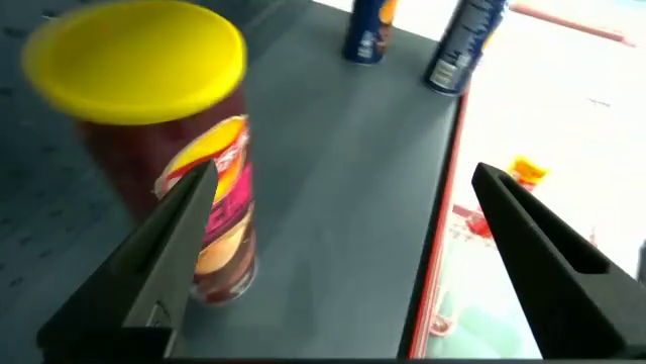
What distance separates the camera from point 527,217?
0.315 feet

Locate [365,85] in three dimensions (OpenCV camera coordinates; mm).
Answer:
(62, -147, 452)

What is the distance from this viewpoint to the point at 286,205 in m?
0.32

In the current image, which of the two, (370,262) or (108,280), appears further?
(370,262)

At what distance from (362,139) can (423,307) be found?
0.644ft

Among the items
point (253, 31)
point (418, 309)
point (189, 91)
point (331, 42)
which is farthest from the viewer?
point (331, 42)

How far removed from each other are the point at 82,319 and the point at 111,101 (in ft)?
0.22

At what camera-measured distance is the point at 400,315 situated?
0.851 ft

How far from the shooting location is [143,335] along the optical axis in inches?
2.44

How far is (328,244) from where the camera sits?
293 millimetres

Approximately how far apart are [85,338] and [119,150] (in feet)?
0.24

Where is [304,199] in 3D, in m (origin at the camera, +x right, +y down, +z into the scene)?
(-0.017, 0.008, 0.321)

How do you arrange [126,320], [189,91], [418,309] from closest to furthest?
[126,320], [189,91], [418,309]

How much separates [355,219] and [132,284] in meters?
0.25

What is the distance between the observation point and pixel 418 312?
0.27 m

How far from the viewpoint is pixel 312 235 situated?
0.977 ft

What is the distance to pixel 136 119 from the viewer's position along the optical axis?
0.339 feet

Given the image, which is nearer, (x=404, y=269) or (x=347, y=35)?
(x=404, y=269)

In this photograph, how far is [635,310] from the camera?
7.0 cm

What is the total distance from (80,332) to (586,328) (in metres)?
0.11

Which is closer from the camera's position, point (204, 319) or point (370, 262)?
point (204, 319)

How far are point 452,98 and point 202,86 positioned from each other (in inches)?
16.43

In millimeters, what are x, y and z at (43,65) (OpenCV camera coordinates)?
(-87, -40, 102)
